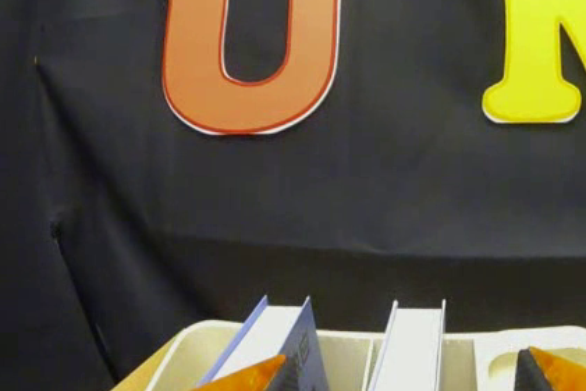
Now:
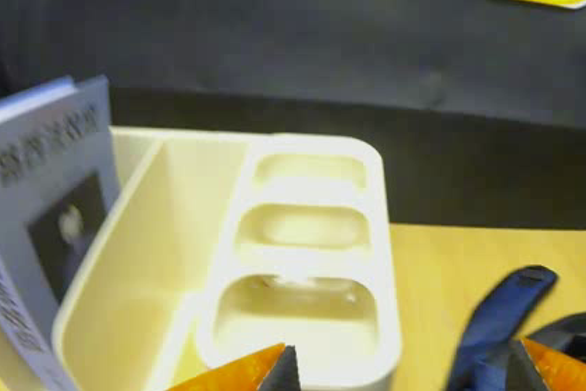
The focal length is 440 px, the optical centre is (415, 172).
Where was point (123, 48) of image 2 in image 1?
[278, 202]
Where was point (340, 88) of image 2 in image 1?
[528, 239]
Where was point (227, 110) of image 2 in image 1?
[406, 268]
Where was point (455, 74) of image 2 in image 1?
out of view
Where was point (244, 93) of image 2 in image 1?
[424, 251]
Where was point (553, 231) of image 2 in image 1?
out of view
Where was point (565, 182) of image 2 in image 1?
out of view
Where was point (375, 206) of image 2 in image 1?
out of view
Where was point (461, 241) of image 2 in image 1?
out of view
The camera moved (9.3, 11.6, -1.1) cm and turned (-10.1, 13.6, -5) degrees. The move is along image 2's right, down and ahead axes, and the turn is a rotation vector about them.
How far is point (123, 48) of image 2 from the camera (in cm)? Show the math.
In image 1: (278, 202)
Lens distortion: too large to triangulate
Estimated depth ≈ 45.4 cm
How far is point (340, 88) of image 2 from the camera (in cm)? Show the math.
In image 1: (528, 239)
Lens distortion: too large to triangulate
Estimated depth ≈ 50.2 cm
